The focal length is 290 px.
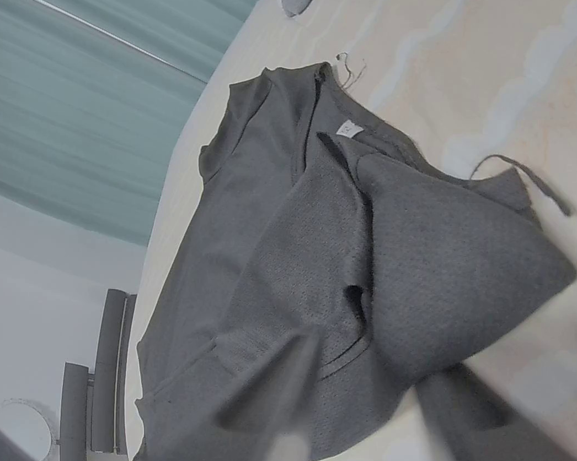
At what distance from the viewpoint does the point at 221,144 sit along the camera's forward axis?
0.400m

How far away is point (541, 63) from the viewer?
0.065m

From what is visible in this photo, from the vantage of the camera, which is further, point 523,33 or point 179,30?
point 179,30

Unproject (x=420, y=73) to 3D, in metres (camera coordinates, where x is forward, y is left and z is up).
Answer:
(0.120, -0.065, 0.079)

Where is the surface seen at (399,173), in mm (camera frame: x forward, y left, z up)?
(114, -47, 24)

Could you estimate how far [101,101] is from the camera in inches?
63.17

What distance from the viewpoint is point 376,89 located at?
0.148 meters

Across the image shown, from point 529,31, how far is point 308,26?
0.282 meters

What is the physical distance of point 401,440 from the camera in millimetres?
85

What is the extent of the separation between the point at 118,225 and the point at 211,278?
8.507ft

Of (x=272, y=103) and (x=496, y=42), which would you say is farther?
(x=272, y=103)

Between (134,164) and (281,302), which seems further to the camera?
(134,164)

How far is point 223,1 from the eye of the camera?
4.072 ft

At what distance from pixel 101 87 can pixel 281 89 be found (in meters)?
1.890

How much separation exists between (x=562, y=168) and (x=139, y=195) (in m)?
2.541

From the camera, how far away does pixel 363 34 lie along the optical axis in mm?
176

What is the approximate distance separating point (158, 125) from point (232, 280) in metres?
1.890

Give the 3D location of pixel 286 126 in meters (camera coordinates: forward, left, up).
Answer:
(0.230, 0.004, 0.086)

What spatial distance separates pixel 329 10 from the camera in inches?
9.84

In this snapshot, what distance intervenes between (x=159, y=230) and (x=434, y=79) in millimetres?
923

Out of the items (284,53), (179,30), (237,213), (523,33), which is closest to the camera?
(523,33)

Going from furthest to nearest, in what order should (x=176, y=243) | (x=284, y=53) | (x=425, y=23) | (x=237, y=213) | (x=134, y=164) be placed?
(x=134, y=164) > (x=176, y=243) > (x=284, y=53) > (x=237, y=213) > (x=425, y=23)

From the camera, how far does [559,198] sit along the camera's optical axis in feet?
0.187
